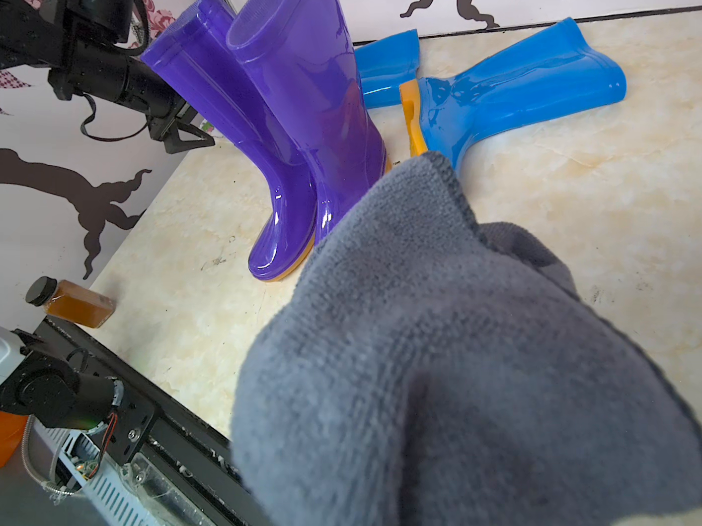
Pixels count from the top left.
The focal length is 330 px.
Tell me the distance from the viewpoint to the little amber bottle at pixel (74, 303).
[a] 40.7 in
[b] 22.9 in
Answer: b
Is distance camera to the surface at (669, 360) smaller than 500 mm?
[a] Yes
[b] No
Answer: a
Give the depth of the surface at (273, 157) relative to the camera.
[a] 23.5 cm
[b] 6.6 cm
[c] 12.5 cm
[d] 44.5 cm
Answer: d
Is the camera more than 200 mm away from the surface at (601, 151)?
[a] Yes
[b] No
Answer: a
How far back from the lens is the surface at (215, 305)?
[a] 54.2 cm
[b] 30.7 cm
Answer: a
